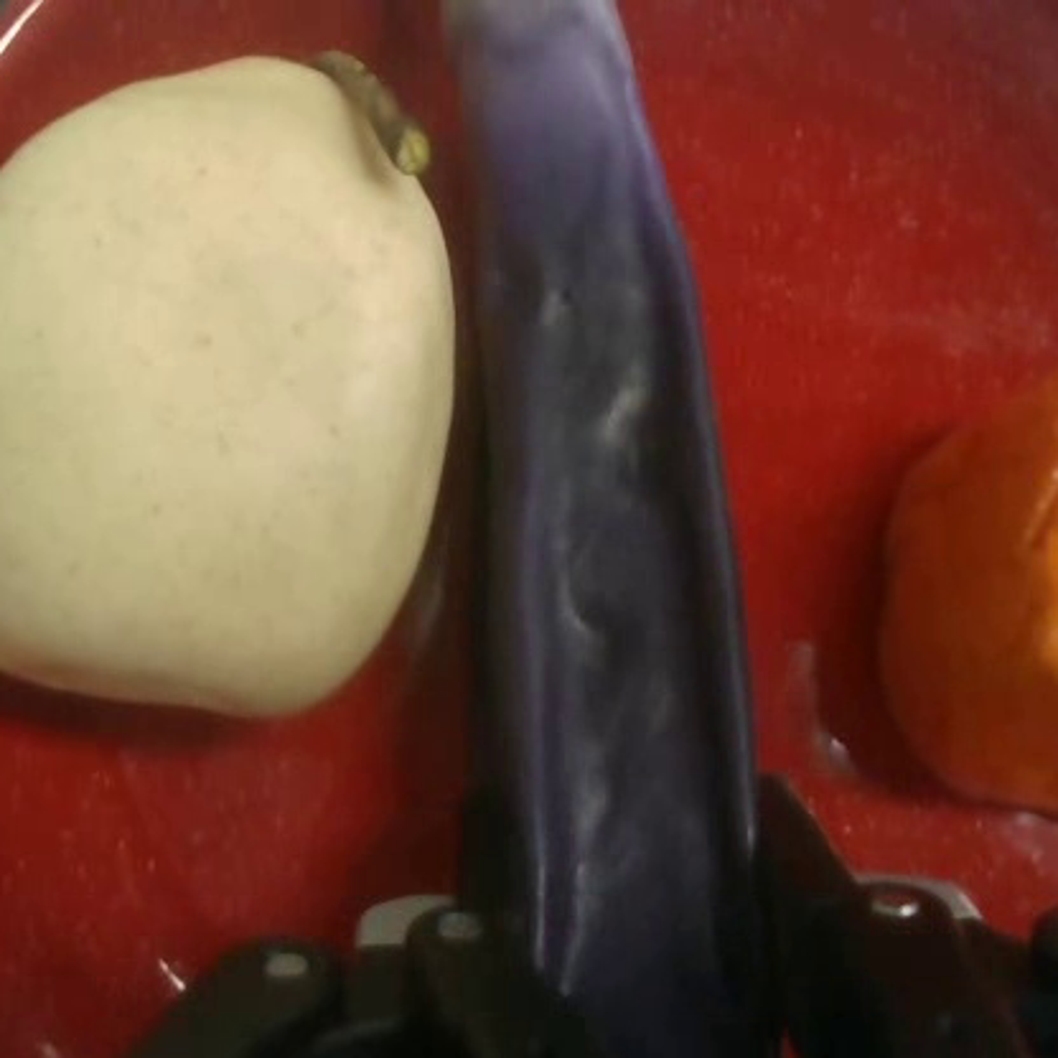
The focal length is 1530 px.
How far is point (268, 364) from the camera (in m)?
0.174
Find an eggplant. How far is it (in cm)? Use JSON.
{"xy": [609, 558], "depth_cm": 17.3}
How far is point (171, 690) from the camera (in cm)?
18.7
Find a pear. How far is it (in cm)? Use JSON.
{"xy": [186, 382], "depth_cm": 17.3}
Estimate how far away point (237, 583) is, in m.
0.175
